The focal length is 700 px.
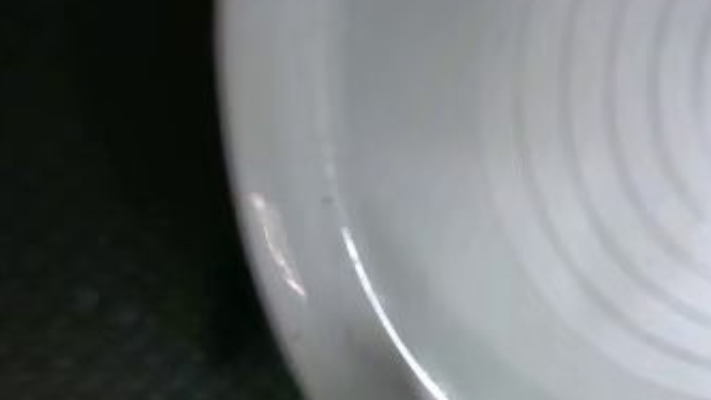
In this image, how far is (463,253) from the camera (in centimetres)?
10.6

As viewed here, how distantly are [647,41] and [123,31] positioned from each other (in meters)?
0.076

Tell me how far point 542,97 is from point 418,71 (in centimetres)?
2.0

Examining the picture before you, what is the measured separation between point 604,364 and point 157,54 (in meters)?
0.085

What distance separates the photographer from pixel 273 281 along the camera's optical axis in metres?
0.103

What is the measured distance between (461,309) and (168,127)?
0.052 m

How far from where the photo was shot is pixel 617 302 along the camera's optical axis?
112 millimetres

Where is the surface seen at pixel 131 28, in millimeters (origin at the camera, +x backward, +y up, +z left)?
(-97, 23, 30)

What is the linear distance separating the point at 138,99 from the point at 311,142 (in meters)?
0.025

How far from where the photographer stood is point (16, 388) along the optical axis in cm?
10.5

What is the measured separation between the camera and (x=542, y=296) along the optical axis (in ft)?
0.361

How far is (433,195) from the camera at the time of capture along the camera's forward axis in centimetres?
10.4

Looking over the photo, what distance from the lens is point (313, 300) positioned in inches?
4.16

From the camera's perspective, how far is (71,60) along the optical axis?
0.318 ft

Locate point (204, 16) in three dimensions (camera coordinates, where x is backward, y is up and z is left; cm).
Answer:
(-9.7, 2.5, 2.1)

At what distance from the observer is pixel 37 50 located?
0.315 ft

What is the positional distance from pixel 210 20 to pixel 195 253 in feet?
0.109

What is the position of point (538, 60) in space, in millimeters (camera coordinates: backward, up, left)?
(-103, 20, -27)
